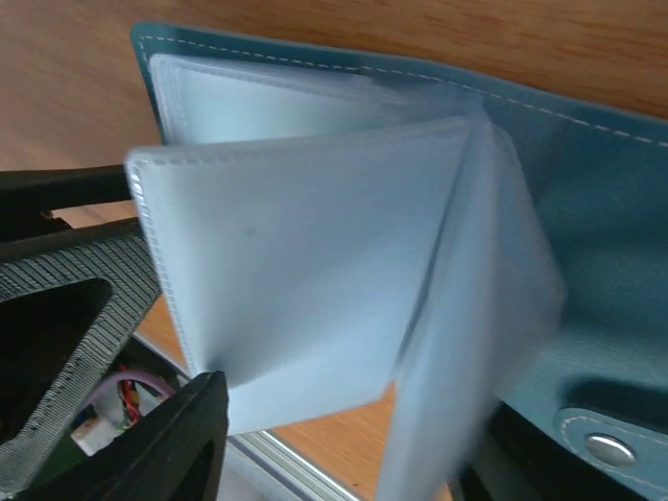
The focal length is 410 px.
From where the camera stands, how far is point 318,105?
9.9 centimetres

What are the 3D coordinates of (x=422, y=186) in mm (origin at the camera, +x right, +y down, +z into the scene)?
(20, -13, 89)

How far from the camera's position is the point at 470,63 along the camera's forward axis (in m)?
0.08

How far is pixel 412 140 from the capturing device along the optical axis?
3.22 inches

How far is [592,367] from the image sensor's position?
10.0 centimetres

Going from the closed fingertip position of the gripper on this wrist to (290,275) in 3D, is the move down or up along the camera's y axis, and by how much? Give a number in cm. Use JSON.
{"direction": "up", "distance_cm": 2.7}

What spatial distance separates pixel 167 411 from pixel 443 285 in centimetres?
6.5

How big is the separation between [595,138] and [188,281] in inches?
3.34

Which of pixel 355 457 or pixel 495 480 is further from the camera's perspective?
pixel 355 457

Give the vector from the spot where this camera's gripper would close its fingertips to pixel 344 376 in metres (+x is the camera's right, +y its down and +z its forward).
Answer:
(0.004, 0.007, 0.035)

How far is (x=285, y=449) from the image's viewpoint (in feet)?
0.90

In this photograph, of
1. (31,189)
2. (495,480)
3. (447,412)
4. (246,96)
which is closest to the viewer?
(495,480)

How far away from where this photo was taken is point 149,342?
0.32 m

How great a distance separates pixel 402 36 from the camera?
0.269 feet

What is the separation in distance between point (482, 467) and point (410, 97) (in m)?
0.07

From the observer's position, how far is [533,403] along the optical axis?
0.12 m

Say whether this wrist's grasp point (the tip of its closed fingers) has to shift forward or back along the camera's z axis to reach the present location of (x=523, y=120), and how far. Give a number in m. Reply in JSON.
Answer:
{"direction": "back", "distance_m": 0.018}

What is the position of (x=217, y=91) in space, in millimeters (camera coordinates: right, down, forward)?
(-32, -43, 114)

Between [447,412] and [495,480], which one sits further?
[447,412]

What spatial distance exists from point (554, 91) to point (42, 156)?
261 mm

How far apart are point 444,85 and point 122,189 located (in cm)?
10.7

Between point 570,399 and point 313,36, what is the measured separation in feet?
0.37

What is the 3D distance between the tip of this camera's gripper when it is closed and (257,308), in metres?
0.03

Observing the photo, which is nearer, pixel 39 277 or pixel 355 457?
pixel 39 277

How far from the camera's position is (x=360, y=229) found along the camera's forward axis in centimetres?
9.3

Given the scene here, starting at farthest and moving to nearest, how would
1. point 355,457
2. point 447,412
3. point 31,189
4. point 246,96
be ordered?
point 355,457 > point 31,189 > point 246,96 > point 447,412

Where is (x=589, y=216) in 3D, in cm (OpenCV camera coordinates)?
(5.1, -0.6, 8.0)
